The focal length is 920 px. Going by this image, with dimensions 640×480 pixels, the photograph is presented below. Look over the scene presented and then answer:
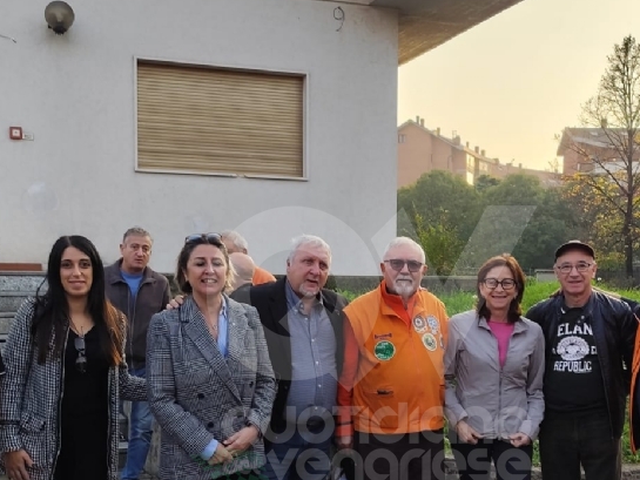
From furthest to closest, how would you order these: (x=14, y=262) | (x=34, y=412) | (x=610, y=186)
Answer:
(x=610, y=186) → (x=14, y=262) → (x=34, y=412)

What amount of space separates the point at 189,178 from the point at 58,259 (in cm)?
819

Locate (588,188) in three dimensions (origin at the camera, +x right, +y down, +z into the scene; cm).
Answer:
(1053, -199, 3593)

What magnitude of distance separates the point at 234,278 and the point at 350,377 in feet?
4.27

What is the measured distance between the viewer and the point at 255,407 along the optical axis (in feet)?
14.2

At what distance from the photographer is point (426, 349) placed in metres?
4.84

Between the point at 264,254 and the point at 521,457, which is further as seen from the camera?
the point at 264,254

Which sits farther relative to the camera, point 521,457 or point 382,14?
point 382,14

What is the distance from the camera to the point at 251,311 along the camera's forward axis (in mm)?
4436

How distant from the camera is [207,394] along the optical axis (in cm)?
422

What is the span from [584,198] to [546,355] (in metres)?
33.5

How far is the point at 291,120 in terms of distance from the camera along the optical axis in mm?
12772

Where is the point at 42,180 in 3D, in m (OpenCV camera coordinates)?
(-3.41, -0.71, 11.66)

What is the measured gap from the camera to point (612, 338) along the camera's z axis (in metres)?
4.83

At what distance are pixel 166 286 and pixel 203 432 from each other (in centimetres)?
297

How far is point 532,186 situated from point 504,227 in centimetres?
2941

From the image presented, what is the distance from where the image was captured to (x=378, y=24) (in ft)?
42.9

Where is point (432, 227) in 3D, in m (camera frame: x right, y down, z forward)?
(1.82, -0.19, 14.85)

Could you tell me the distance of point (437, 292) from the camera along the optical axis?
1259 cm

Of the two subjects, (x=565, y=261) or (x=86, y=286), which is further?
(x=565, y=261)

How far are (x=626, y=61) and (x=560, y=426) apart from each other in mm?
30712

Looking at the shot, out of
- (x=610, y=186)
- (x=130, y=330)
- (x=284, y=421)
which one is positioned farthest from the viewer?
(x=610, y=186)

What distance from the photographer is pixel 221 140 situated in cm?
1243
